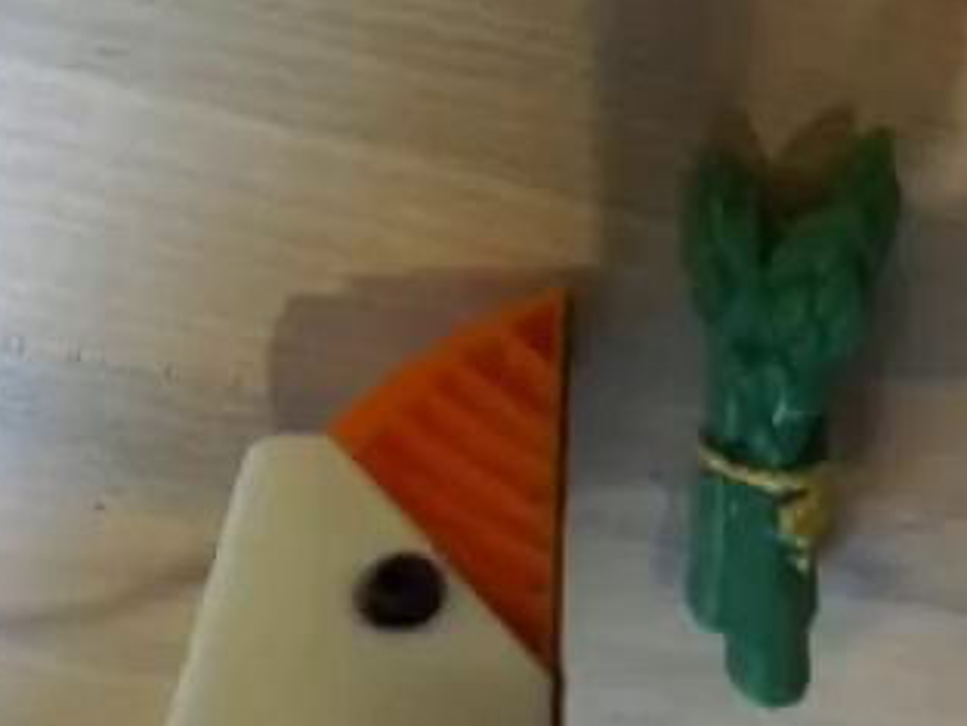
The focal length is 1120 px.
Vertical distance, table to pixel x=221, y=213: 0 cm
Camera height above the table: 15 cm
